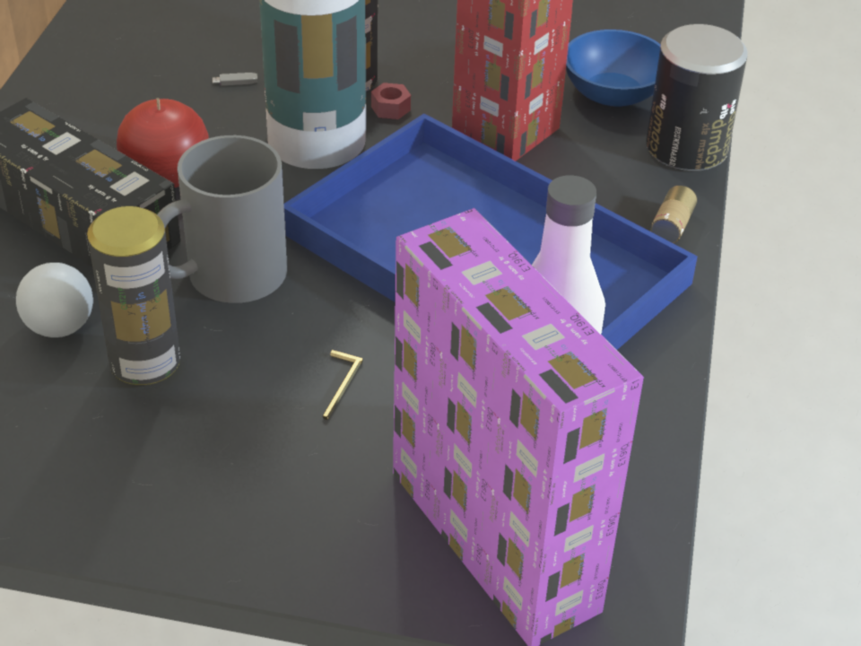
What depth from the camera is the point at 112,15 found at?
1488 millimetres

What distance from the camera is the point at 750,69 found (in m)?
3.141

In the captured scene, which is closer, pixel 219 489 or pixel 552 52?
pixel 219 489

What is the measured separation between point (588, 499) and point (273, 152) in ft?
1.389

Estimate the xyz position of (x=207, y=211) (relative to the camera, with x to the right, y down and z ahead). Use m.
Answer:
(-0.168, -0.084, 1.121)

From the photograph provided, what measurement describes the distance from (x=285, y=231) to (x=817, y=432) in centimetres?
137.7

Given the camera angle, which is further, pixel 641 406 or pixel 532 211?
pixel 532 211

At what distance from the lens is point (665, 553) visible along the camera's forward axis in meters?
1.008

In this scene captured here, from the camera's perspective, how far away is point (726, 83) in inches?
49.60

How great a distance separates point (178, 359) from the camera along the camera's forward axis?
1.120 meters

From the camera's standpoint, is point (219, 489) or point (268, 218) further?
point (268, 218)

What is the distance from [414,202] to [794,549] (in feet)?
3.811

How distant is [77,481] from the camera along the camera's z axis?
104.1 centimetres

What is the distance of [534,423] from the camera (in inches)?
32.68

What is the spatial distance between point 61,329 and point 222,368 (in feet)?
0.408

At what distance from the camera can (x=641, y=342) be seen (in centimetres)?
116.0

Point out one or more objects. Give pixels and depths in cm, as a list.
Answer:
- mug (231, 225): 112.7 cm
- battery (674, 213): 123.7 cm

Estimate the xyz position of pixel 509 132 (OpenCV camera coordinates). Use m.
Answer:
(0.069, -0.167, 1.303)
